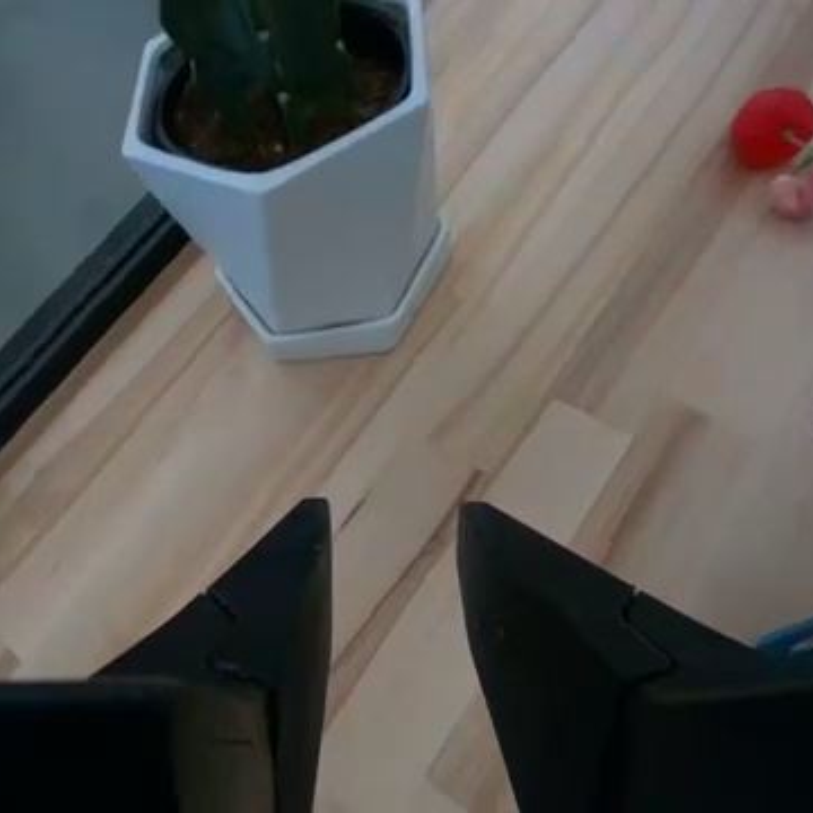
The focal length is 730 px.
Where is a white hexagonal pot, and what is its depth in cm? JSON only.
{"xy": [319, 229], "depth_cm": 30.7}
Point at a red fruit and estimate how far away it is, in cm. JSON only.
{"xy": [777, 120], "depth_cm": 36.7}
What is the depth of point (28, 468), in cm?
41.3
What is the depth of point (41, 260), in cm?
177.0
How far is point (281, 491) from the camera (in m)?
0.367
